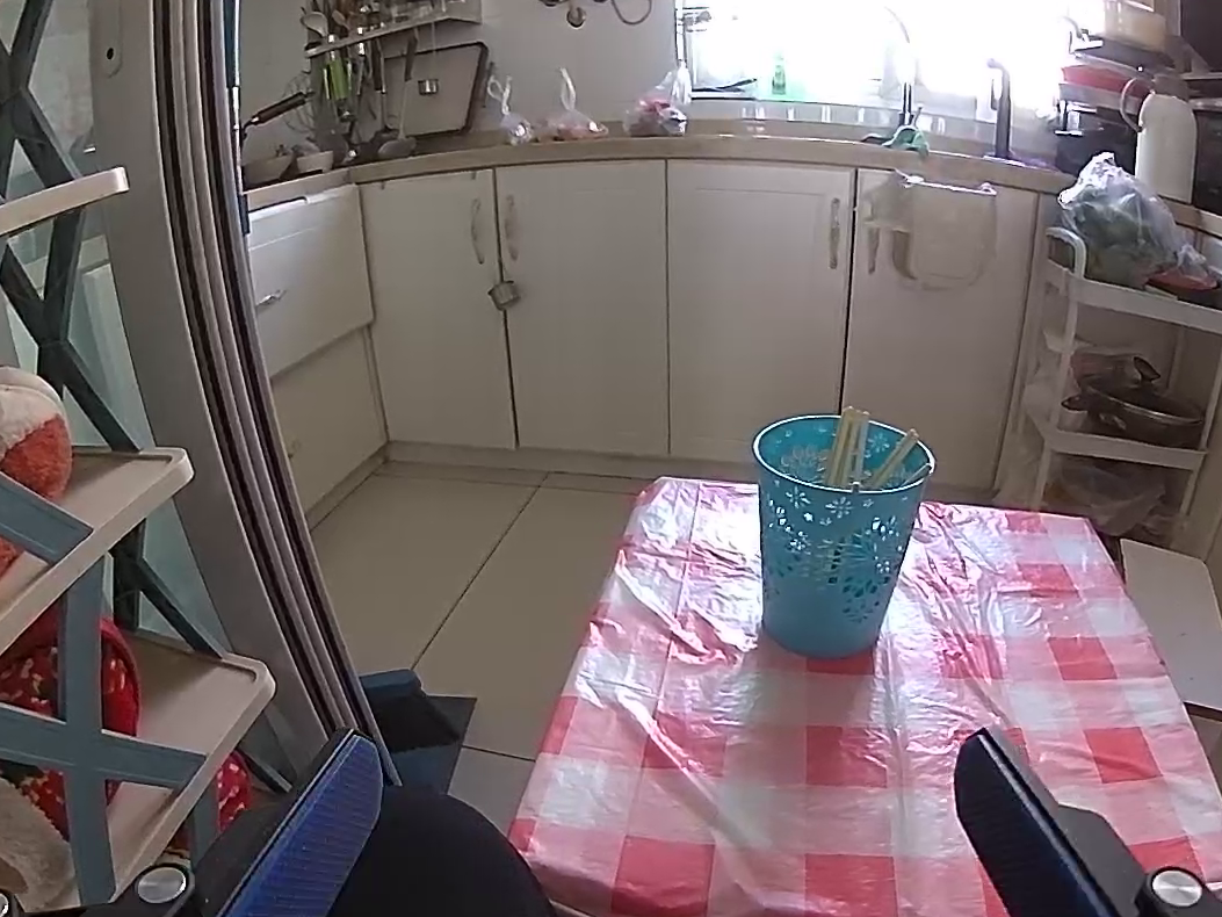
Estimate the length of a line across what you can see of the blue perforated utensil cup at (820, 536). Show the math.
True size ≈ 11.1 cm
Opposite edges: (760, 517), (902, 562)
Size in the image = √((902 − 760)² + (562 − 517)²) = 149 px
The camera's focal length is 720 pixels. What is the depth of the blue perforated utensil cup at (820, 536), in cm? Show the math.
Distance = focal length × true size ÷ size in the image = 720 × 11.1 ÷ 149 = 53.6 cm
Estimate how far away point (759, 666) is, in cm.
55.0
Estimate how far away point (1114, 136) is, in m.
1.27
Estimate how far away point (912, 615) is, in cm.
59.7
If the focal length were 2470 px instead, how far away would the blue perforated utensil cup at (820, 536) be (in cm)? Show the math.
Distance = focal length × true size ÷ size in the image = 2470 × 11.1 ÷ 149 = 184.0 cm
